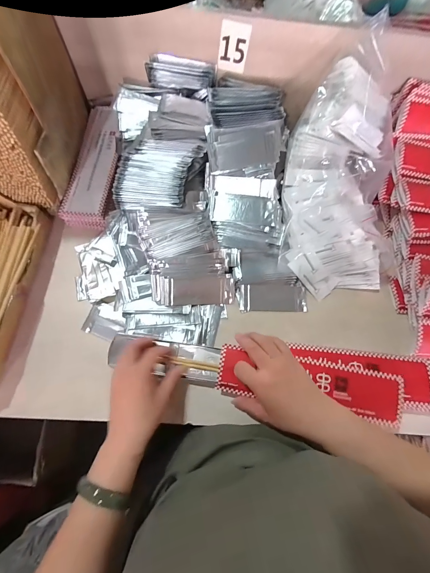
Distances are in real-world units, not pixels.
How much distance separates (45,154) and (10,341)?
1.005 feet

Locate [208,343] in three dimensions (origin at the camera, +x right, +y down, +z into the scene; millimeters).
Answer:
(-11, 97, 436)

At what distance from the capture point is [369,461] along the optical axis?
0.273 meters

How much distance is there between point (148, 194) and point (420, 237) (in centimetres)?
50.6

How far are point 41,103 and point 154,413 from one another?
49.5cm

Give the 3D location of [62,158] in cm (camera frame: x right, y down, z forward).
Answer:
(-27.3, -23.1, 45.9)

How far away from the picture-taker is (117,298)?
0.439 meters

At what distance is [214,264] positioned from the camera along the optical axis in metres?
0.452

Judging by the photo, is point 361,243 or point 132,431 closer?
point 132,431

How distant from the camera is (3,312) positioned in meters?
0.391

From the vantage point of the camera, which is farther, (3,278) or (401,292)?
(401,292)

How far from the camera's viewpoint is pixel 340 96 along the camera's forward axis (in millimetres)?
413

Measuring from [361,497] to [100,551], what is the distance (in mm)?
273

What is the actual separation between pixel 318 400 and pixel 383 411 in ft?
0.452

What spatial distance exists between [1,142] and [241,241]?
38.6 cm

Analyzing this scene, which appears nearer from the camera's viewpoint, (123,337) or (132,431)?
(132,431)

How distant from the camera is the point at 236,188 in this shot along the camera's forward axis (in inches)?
18.53

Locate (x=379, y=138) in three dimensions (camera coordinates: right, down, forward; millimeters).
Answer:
(283, -254, 440)

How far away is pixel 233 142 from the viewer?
1.491 feet

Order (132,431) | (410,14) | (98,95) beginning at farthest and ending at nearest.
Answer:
(410,14), (98,95), (132,431)

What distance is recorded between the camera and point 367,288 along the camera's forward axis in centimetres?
48.0

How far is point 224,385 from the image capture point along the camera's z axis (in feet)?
1.282

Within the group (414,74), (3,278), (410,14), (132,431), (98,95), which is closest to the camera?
(132,431)
